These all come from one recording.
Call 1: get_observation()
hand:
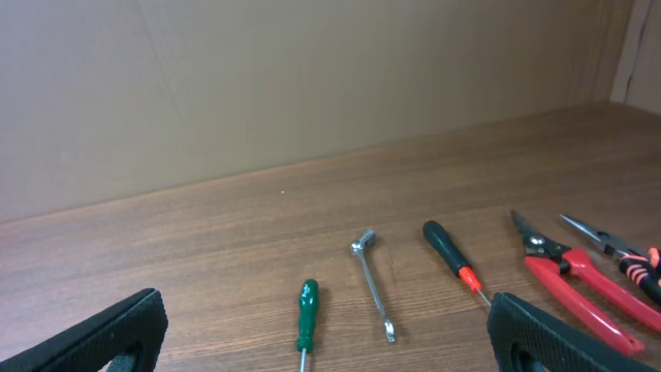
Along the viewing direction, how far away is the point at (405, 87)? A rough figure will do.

The point at (405, 87) lies at roughly 583 millimetres from the camera.

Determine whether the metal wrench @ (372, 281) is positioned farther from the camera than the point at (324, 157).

no

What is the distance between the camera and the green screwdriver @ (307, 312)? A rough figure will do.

From where the picture was taken, the green screwdriver @ (307, 312) is about 299 millimetres away.

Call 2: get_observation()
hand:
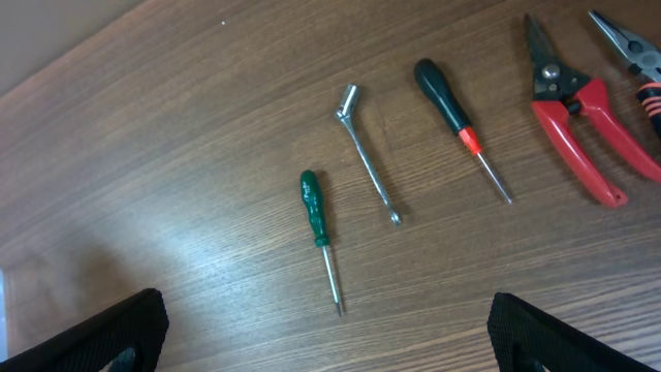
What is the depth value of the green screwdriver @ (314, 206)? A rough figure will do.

In this image, the depth of the green screwdriver @ (314, 206) is roughly 312 millimetres.

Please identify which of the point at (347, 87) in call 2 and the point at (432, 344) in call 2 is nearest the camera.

Looking at the point at (347, 87) in call 2 and the point at (432, 344) in call 2, the camera sits closer to the point at (432, 344) in call 2.

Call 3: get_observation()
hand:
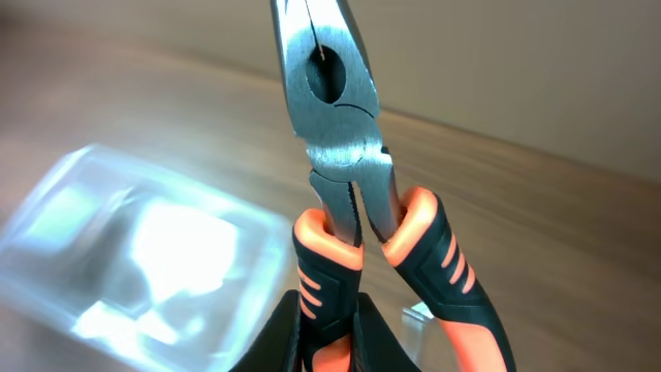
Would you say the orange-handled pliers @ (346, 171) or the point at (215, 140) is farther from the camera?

From the camera's viewpoint, the farther of the orange-handled pliers @ (346, 171) and the point at (215, 140) is the point at (215, 140).

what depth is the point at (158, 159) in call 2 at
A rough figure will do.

The camera is separated from the point at (158, 159) in call 2 by 401 millimetres.

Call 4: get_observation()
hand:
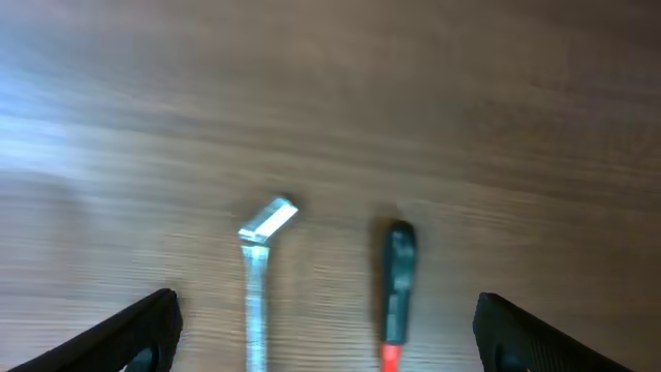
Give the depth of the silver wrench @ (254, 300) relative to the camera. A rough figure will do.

The photo places the silver wrench @ (254, 300) at a depth of 208 millimetres.

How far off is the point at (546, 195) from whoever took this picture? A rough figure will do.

Looking through the camera, the point at (546, 195) is about 236 millimetres away.

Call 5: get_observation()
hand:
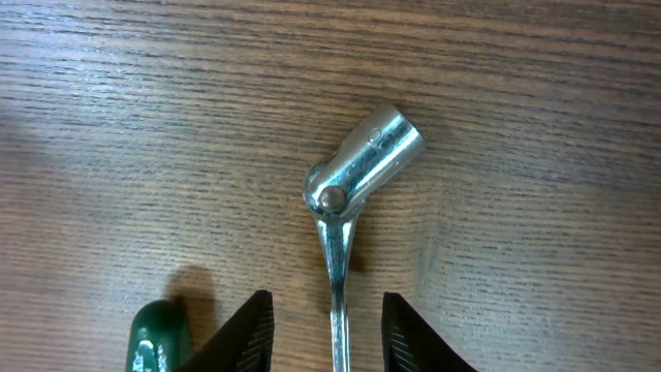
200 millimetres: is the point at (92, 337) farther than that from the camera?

no

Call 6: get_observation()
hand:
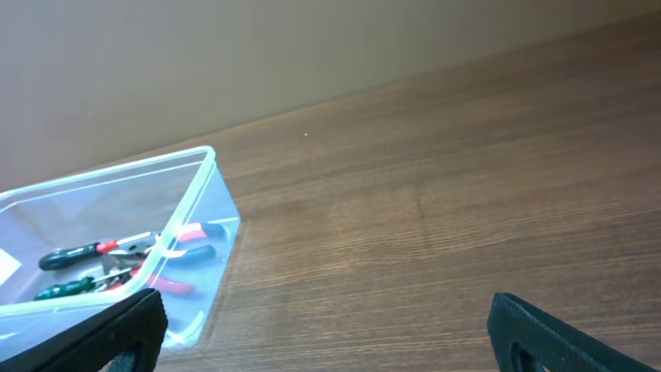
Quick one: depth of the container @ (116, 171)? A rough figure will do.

As far as I can tell, the container @ (116, 171) is 381 millimetres from the camera.

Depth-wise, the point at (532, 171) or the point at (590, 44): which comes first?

Looking at the point at (532, 171) and the point at (590, 44), what sits nearer the lens is the point at (532, 171).

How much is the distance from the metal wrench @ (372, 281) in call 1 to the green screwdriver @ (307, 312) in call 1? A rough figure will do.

A straight line from the metal wrench @ (372, 281) in call 1 to the green screwdriver @ (307, 312) in call 1 would be 68 millimetres long.

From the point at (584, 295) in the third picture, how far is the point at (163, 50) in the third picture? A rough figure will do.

The point at (584, 295) in the third picture and the point at (163, 50) in the third picture sit about 787 millimetres from each other.

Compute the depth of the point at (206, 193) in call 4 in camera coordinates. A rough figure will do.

As far as I can tell, the point at (206, 193) in call 4 is 201 millimetres from the camera.

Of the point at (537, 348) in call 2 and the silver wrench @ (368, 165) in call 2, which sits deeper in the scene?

Between the point at (537, 348) in call 2 and the silver wrench @ (368, 165) in call 2, the greater distance from the camera belongs to the silver wrench @ (368, 165) in call 2.

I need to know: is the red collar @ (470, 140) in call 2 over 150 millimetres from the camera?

yes

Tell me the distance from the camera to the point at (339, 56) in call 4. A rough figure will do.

The point at (339, 56) in call 4 sits 209 millimetres from the camera.

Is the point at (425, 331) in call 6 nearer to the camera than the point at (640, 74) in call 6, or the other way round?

Of the point at (425, 331) in call 6 and the point at (640, 74) in call 6, the one nearer the lens is the point at (425, 331) in call 6.

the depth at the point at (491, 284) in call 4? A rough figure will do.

The camera depth at the point at (491, 284) in call 4 is 233 millimetres.

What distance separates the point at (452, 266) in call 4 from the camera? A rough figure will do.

Along the camera's viewing axis, the point at (452, 266) in call 4 is 228 millimetres out.

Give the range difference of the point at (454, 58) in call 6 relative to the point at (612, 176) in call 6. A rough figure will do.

The distance from the camera to the point at (454, 58) in call 6 exceeds that to the point at (612, 176) in call 6 by 268 millimetres.

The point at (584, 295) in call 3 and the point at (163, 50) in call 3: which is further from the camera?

Of the point at (584, 295) in call 3 and the point at (163, 50) in call 3, the one with the larger depth is the point at (163, 50) in call 3.

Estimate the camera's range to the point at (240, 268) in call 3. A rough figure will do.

The estimated depth of the point at (240, 268) in call 3 from the camera is 450 millimetres.

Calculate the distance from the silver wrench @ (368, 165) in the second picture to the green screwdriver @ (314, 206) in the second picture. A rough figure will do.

distance from the silver wrench @ (368, 165) in the second picture to the green screwdriver @ (314, 206) in the second picture is roughly 63 millimetres

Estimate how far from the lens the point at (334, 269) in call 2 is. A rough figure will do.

In camera coordinates, the point at (334, 269) in call 2 has a depth of 313 millimetres.

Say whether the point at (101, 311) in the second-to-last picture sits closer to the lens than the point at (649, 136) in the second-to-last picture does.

no

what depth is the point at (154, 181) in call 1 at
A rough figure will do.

The camera's distance to the point at (154, 181) in call 1 comes out to 637 millimetres.

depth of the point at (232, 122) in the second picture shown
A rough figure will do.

The camera is separated from the point at (232, 122) in the second picture shown by 376 millimetres.

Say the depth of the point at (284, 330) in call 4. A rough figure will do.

The point at (284, 330) in call 4 sits 212 millimetres from the camera.

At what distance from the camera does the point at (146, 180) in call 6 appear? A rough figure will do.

Relative to the camera, the point at (146, 180) in call 6 sits at a depth of 385 millimetres.

